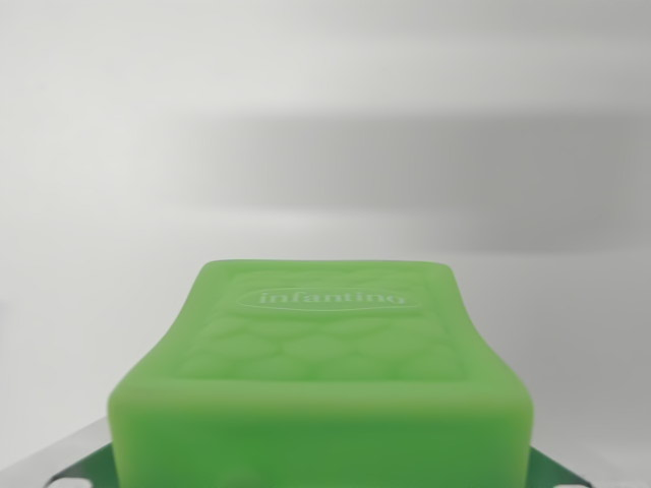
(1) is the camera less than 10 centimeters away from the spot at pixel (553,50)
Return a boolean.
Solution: false
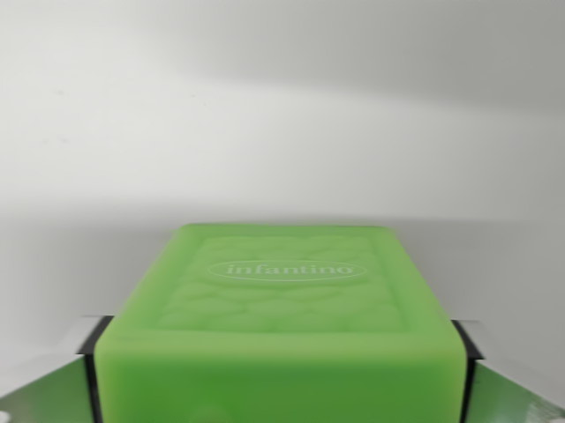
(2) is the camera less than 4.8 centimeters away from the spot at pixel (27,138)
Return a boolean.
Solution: false
